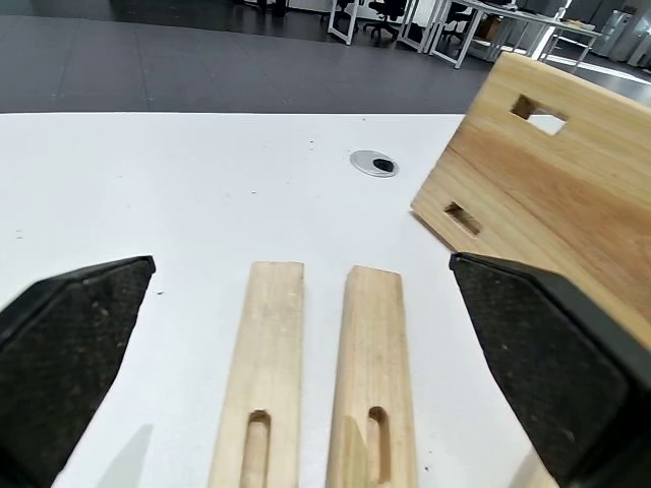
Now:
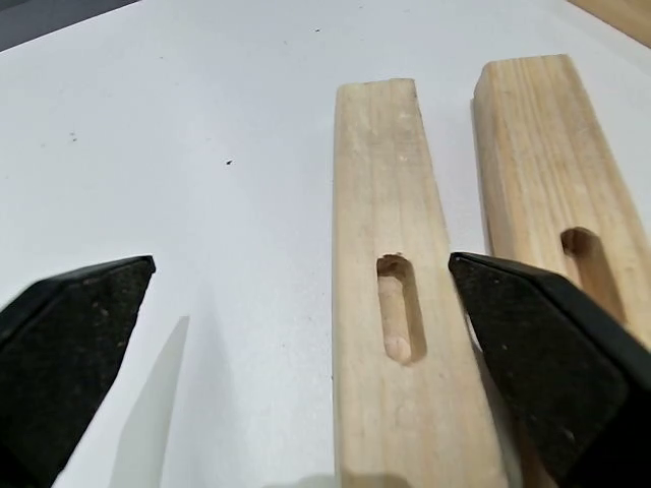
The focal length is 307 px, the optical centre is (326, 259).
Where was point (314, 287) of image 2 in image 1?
[207, 411]
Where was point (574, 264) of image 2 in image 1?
[376, 428]
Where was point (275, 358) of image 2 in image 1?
[158, 472]
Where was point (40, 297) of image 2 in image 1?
on the gripper
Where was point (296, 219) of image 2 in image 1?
[209, 347]
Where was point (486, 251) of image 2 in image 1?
[336, 401]
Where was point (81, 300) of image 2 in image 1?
on the gripper
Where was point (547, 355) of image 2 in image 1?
on the gripper
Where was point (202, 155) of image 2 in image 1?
hidden
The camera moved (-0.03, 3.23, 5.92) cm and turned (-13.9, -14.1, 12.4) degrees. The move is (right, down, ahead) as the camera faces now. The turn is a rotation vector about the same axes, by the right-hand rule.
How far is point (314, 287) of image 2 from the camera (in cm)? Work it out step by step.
Same point in image 1: (207, 411)
Lens distortion: small
Corrected for the turn = (207, 411) rotated by (13.9, 14.1, -12.4) degrees = (317, 333)
Parallax in y = 333 − 287 = 46 px
Pixels from centre = 333 − 259 = 74 px
Depth = (focal length × move down − pixels from centre × move ahead) ÷ parallax = (307 × 3.23 − 74 × 5.92) ÷ 46 = (991.61 − 438.08) ÷ 46 = 553.53 ÷ 46 = 12.0 cm
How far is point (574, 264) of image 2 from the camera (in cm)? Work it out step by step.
Same point in image 1: (376, 428)
Lens distortion: small
Corrected for the turn = (376, 428) rotated by (13.9, 14.1, -12.4) degrees = (477, 329)
Parallax in x = 477 − 574 = -97 px
Pixels from centre = 477 − 326 = 151 px
Depth = (focal length × move right − pixels from centre × move ahead) ÷ parallax = (307 × (-0.03) − 151 × 5.92) ÷ (-97) = (-9.21 − 893.92) ÷ (-97) = -903.13 ÷ (-97) = 9.3 cm
